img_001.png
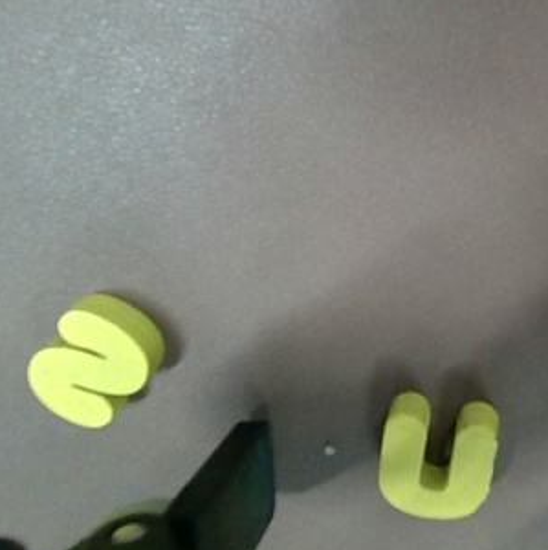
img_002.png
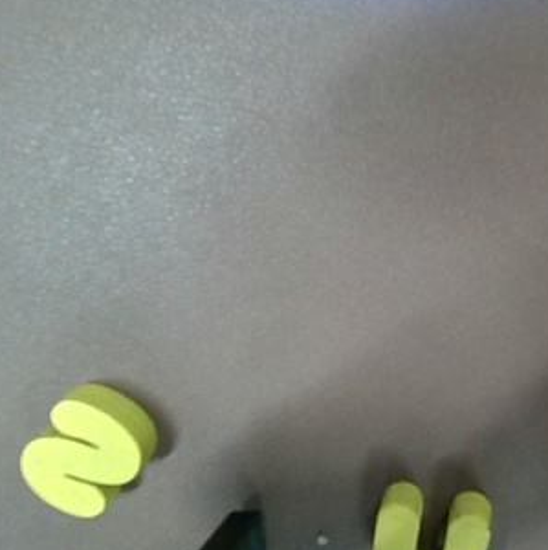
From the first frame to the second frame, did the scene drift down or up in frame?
Down.
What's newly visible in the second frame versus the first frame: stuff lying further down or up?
Up.
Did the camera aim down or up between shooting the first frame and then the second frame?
Up.
